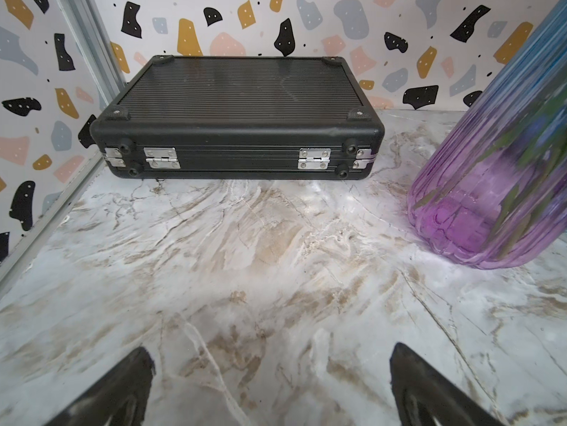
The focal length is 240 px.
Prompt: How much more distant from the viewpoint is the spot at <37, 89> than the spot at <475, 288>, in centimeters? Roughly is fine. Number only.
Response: 9

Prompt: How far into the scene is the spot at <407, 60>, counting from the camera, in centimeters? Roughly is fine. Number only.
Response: 39

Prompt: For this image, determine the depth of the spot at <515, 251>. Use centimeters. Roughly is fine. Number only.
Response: 19

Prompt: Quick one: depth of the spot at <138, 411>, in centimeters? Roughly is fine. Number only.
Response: 8

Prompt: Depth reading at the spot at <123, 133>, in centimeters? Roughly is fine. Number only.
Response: 23

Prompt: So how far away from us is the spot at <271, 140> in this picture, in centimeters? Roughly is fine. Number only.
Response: 24

